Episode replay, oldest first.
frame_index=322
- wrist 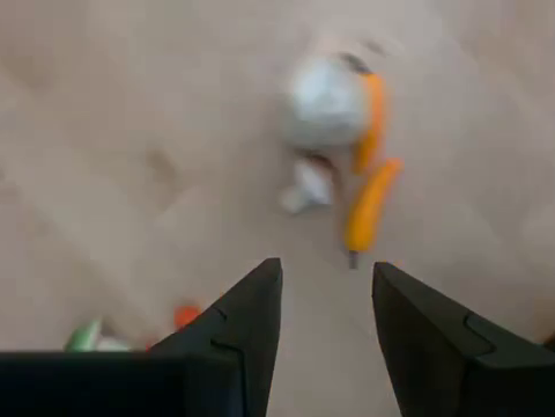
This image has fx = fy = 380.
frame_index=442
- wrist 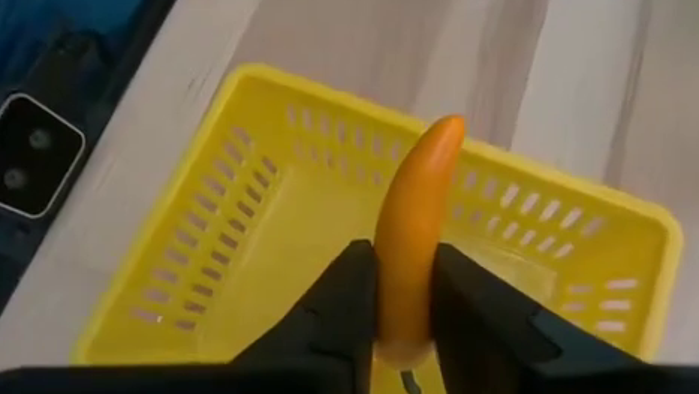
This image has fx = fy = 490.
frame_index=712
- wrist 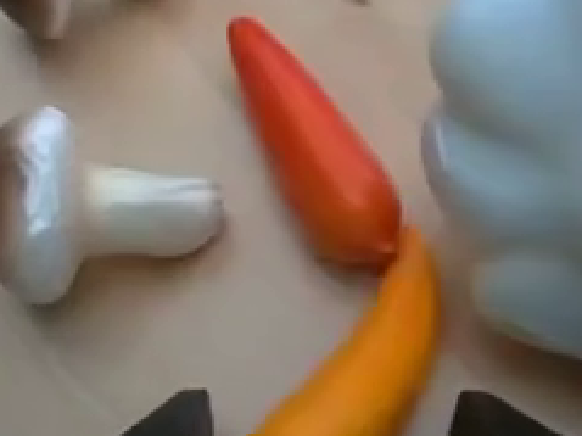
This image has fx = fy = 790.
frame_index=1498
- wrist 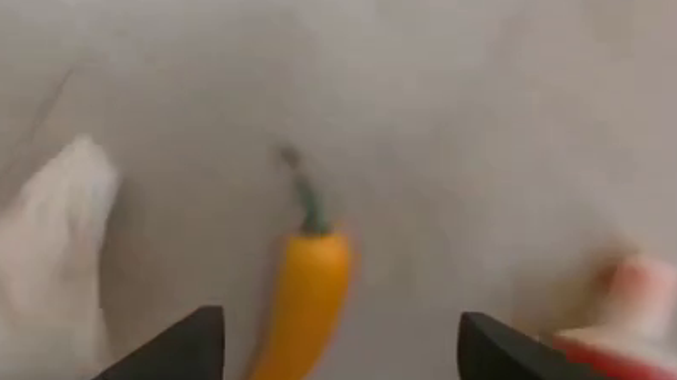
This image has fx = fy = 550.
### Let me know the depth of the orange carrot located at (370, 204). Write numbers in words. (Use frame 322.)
Twenty centimetres

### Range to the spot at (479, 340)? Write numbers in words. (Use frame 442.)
Seven centimetres

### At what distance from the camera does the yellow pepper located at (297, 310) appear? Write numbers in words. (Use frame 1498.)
Twelve centimetres

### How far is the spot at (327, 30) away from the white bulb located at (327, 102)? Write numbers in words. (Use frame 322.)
Six centimetres

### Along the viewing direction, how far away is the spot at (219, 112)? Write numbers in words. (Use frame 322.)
Twenty centimetres

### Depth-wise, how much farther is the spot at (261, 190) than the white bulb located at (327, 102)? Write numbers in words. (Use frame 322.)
Five centimetres

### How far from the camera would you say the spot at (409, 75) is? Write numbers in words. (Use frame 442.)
Twenty-three centimetres

